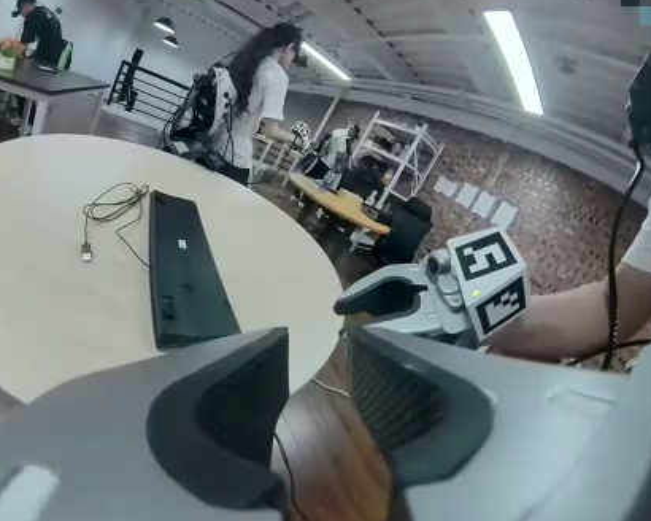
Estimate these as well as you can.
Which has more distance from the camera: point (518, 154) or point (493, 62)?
point (518, 154)
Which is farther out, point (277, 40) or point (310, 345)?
point (277, 40)
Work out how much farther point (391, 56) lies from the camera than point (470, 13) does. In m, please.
1.25 m
